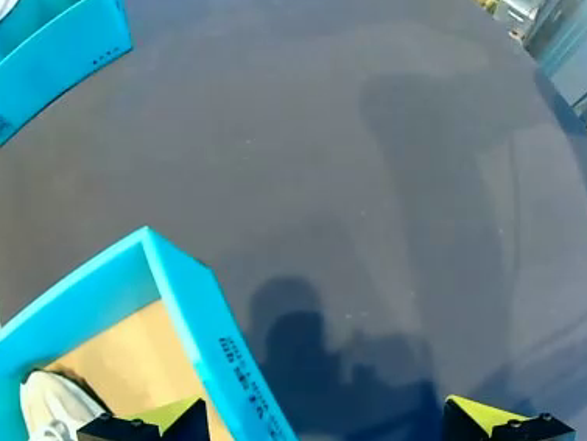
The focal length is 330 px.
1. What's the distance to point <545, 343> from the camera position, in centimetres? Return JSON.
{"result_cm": 29.1}
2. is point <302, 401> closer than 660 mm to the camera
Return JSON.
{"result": true}
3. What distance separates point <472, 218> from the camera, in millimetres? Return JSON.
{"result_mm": 343}
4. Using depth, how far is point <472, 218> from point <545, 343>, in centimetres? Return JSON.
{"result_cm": 18.3}
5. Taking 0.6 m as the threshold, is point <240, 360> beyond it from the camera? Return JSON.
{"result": false}
